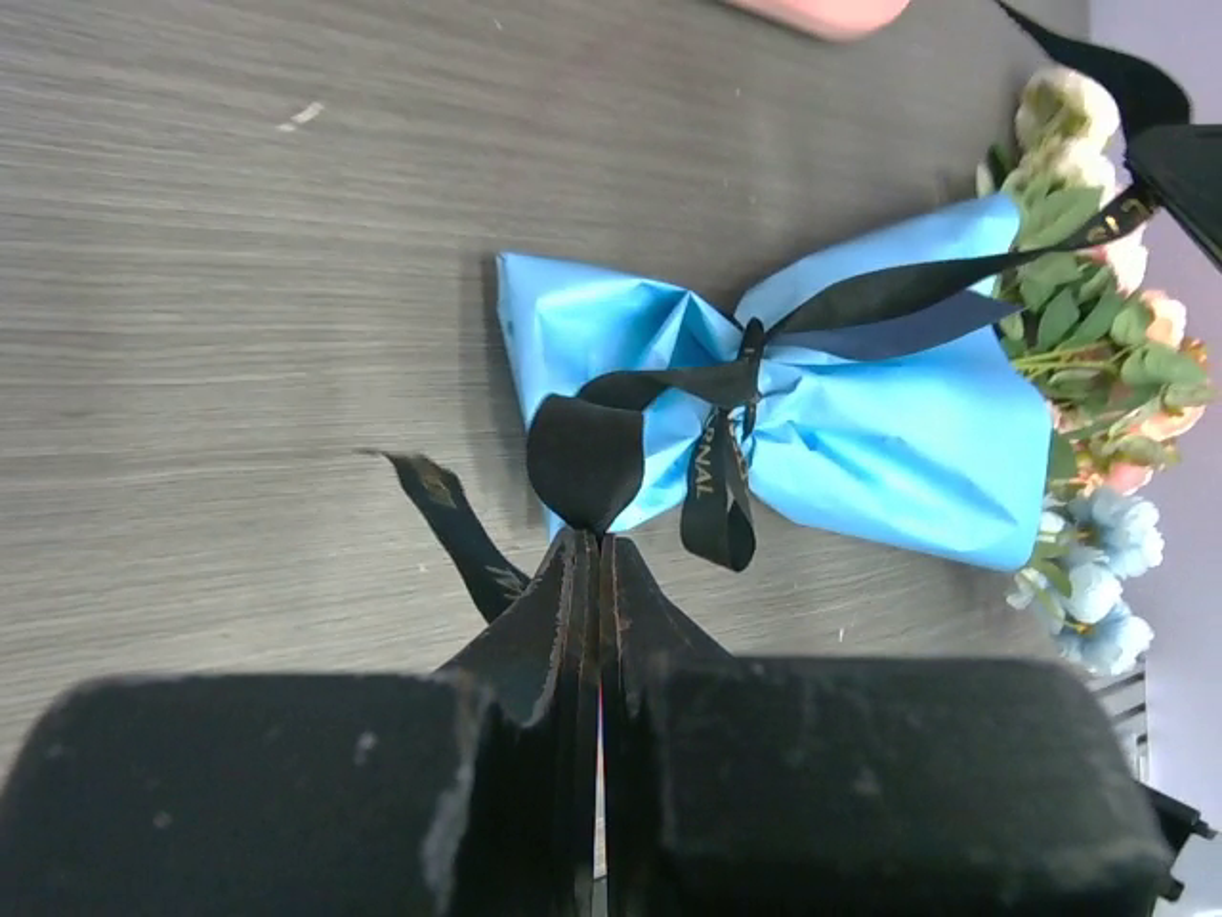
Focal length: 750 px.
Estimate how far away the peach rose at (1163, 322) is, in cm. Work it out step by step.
Actual span ~ 3.7 cm
Endpoints: (1163, 293), (1163, 342)
Span in pixels = 342 - 293 = 49 px
Depth = focal length * actual span / span in pixels = 750 * 3.7 / 49 = 56.6 cm
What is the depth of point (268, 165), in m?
0.31
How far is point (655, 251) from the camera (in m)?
0.41
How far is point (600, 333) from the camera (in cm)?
35.0
